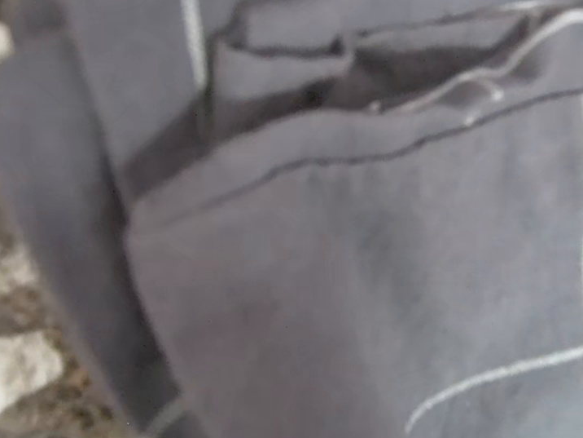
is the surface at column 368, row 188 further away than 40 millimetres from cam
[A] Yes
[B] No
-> A
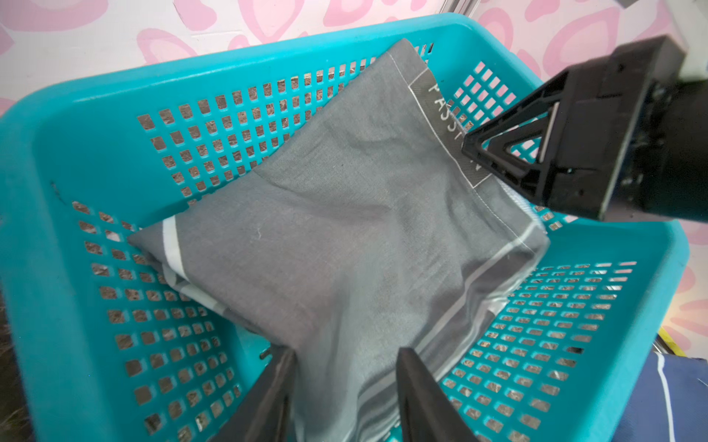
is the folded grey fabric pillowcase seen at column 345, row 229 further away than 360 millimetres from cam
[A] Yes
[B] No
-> B
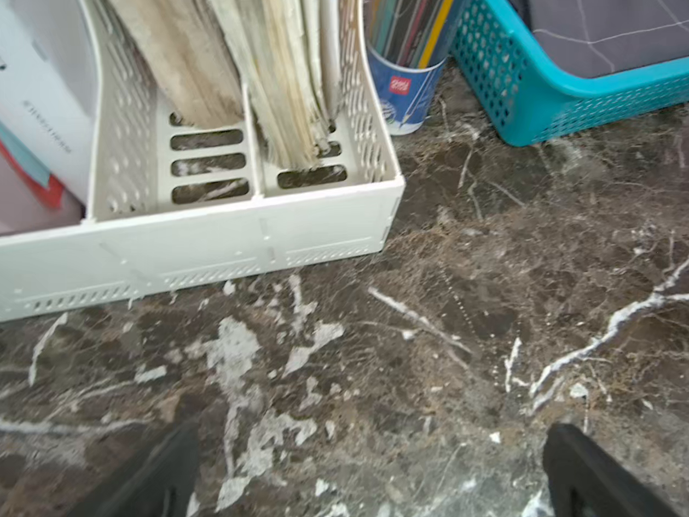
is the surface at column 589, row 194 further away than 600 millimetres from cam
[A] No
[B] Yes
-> A
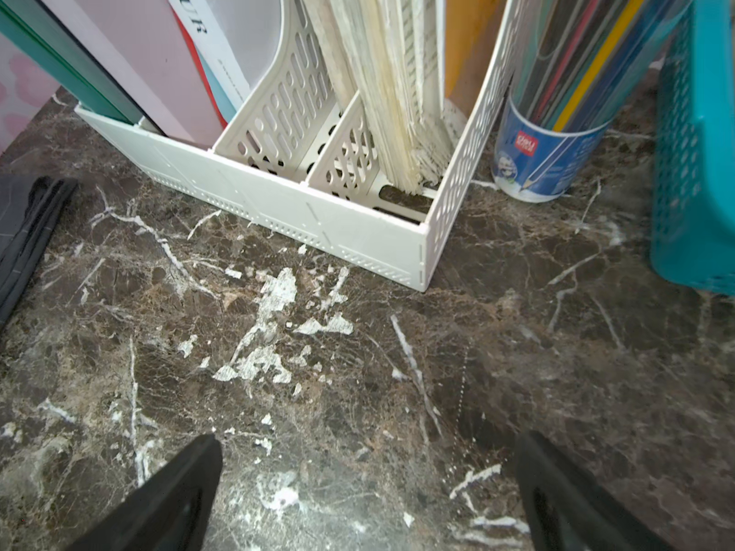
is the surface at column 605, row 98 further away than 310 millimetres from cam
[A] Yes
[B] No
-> B
